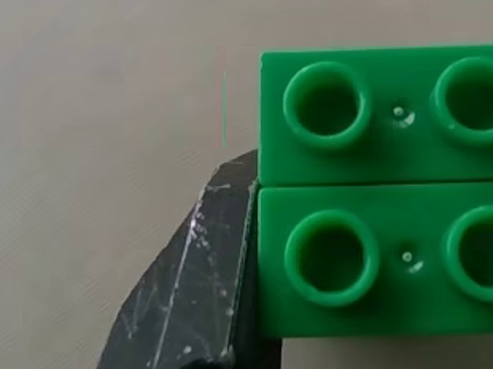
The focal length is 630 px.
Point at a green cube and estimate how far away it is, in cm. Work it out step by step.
Location: (407, 258)
Endpoints: (408, 185), (412, 333)
Size in pixels = √((412 - 408)² + (333 - 185)²) = 148 px
Physical size ≈ 1.7 cm
Depth = focal length × physical size / size in pixels = 630 × 1.7 / 148 = 7.2 cm
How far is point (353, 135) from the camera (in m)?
0.07
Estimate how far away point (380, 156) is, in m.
0.08
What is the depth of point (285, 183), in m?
0.07
